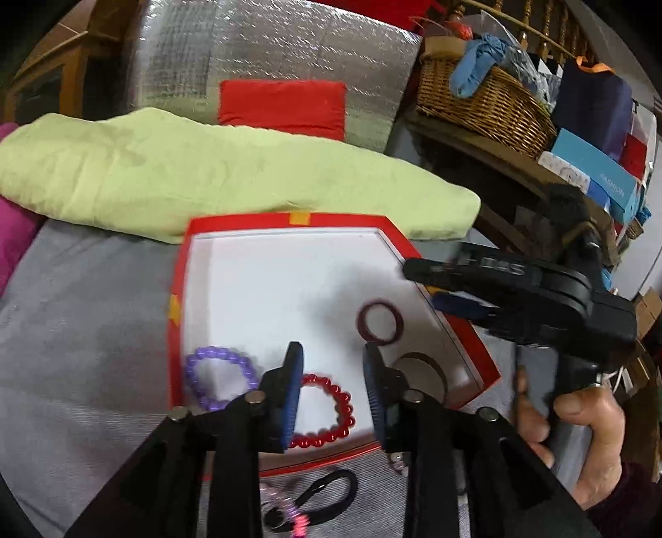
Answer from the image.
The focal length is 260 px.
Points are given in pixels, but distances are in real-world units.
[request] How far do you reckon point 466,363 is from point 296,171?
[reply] roughly 32.0 centimetres
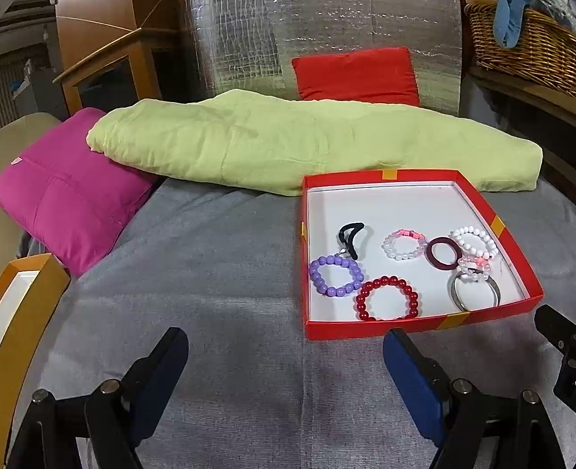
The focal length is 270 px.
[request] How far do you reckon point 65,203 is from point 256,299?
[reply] roughly 38.2 centimetres
